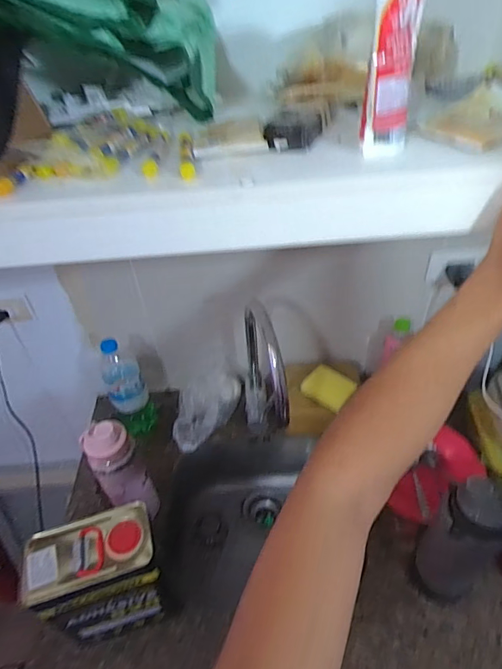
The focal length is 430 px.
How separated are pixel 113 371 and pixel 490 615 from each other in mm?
765

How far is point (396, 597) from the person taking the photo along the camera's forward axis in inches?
28.51

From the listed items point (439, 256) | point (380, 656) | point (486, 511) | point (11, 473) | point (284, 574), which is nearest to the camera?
point (284, 574)

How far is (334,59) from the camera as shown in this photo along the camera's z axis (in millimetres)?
466

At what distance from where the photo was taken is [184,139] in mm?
457

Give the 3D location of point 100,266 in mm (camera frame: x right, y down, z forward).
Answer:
(-270, -121, 776)

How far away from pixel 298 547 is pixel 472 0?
68.0 centimetres

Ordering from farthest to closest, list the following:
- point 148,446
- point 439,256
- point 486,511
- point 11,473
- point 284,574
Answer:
point 11,473
point 148,446
point 439,256
point 486,511
point 284,574

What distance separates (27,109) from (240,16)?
30.6 centimetres

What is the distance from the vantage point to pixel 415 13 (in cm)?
36.5

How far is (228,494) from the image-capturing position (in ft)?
3.26

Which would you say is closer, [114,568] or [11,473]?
[114,568]

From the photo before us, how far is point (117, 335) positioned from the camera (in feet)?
2.99

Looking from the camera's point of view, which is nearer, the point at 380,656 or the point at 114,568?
the point at 114,568

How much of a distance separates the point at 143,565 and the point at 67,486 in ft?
1.86

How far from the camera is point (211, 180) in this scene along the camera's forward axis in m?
0.41

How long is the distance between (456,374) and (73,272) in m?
0.63

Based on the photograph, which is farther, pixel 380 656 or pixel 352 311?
pixel 352 311

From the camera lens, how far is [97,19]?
437 mm

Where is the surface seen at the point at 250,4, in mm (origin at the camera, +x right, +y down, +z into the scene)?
(0, -423, 555)

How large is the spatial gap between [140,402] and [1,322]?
303 mm

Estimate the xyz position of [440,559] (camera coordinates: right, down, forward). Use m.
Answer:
(0.293, 0.347, 0.668)

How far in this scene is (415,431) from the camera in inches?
15.27
